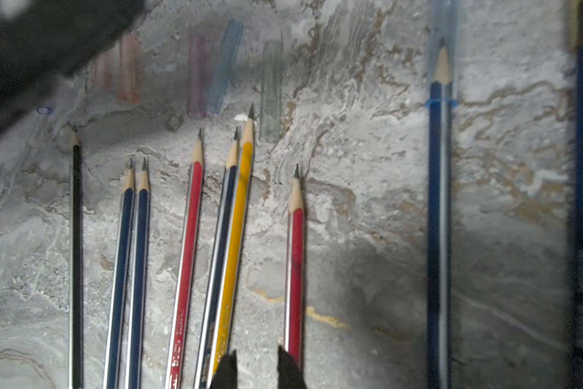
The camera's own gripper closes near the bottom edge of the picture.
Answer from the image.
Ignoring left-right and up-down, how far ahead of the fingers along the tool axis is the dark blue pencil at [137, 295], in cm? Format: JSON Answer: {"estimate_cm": 7.5}
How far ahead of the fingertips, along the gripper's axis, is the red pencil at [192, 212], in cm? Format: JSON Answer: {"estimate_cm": 8.3}
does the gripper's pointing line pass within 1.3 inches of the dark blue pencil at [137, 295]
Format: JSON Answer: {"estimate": false}
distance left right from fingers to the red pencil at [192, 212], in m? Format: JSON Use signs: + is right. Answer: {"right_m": -0.036}
